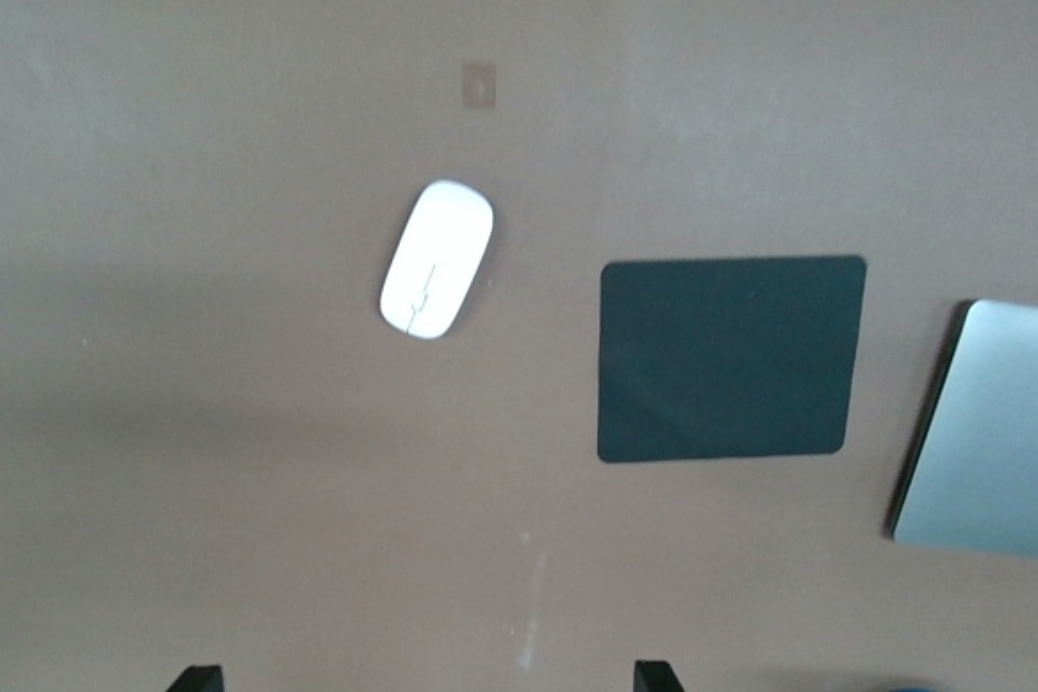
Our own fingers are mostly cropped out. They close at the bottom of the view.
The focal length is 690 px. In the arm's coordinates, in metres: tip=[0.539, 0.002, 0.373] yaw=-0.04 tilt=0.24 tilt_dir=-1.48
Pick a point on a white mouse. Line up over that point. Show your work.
White mouse: at (437, 284)
Going straight down, the gripper lands at: (445, 333)
Error right in the picture ≈ -0.005 m
Error up in the picture ≈ 0.039 m
Picture right, in the arm's axes = (cos(yaw), sin(yaw)) = (cos(-0.04), sin(-0.04)) = (0.999, -0.040)
Picture up, in the arm's axes = (-sin(yaw), cos(yaw)) = (0.040, 0.999)
Move = error right * picture right + error up * picture up = -0.005 * (0.999, -0.040) + 0.039 * (0.040, 0.999) = (-0.003, 0.039) m
Target = tip + move = (0.539, 0.002) + (-0.003, 0.039) = (0.536, 0.041) m
Length of the move = sqrt((-0.003)^2 + 0.039^2) = 0.039 m
Lined up already (within 0.02 m)? 0.039 >= 0.02, so no
